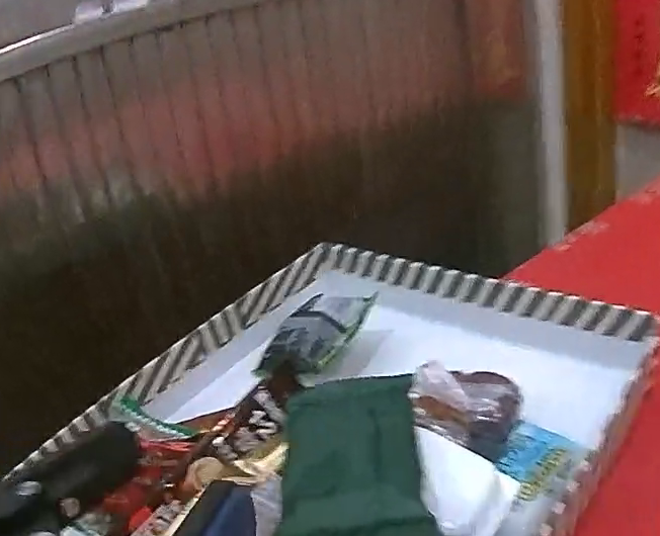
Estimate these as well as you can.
Question: Point to a dark green packet, then give the depth in centimetres.
Answer: x=353, y=473, 19.4 cm

Question: What distance is point x=433, y=68 from the camera at? Reply in plain English.
Answer: Maybe 61.1 cm.

Question: which is deeper point x=292, y=211 or point x=155, y=439
Reply in plain English.
Answer: Point x=292, y=211 is the farther one.

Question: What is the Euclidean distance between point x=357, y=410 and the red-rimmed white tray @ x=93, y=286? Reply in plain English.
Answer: This photo doesn't show any red-rimmed white tray.

Question: From the camera, how far is the tray @ x=546, y=306? Reply in plain English.
Answer: About 31.0 cm.

